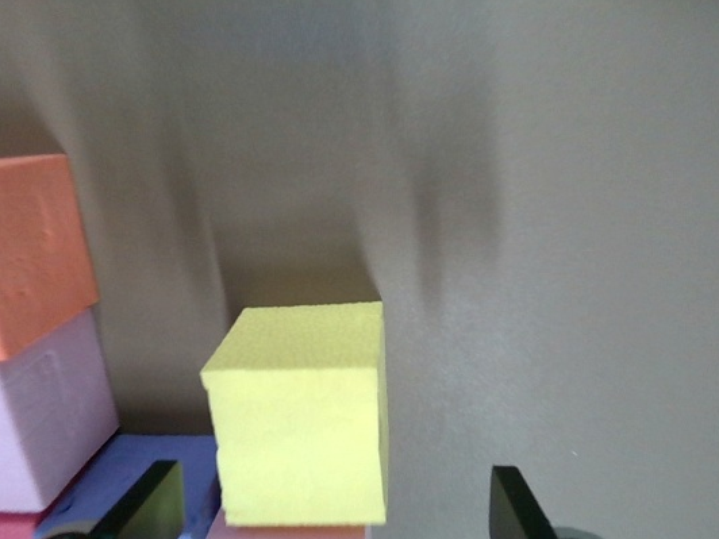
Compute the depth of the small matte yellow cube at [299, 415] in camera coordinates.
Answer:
16.9 centimetres.
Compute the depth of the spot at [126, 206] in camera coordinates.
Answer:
21.7 centimetres.
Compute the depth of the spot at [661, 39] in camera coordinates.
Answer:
18.8 centimetres.
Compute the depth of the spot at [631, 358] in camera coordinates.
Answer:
22.1 centimetres.
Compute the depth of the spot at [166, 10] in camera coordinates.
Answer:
19.6 centimetres.
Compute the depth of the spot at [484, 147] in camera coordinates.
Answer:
20.2 centimetres.
